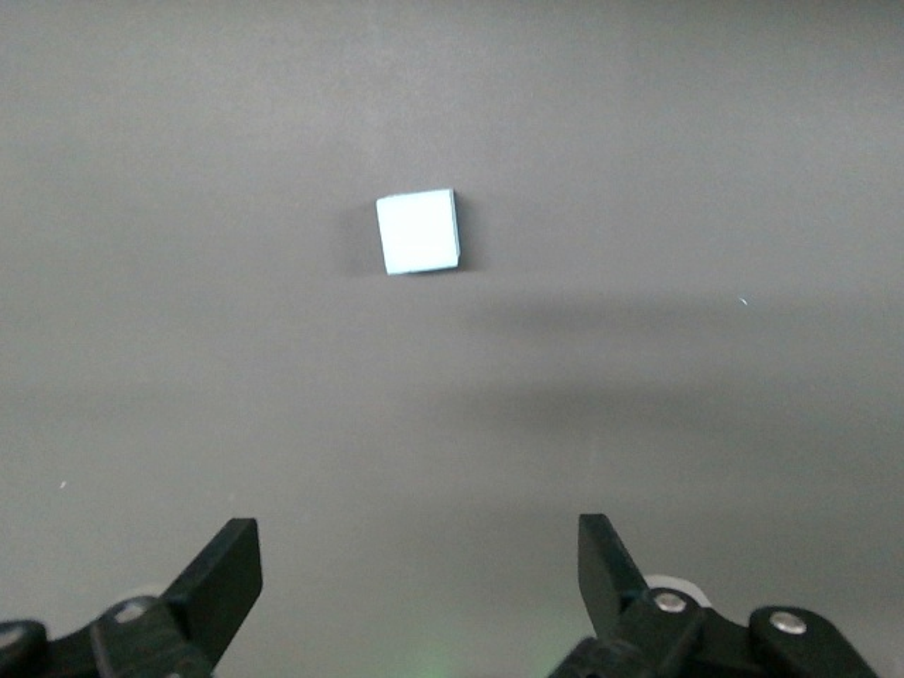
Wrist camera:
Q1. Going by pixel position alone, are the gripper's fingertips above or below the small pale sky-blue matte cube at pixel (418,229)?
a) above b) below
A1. b

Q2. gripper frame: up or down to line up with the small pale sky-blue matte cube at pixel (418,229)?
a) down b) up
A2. b

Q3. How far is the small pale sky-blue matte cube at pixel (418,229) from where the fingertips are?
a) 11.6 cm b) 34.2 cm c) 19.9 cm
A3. b

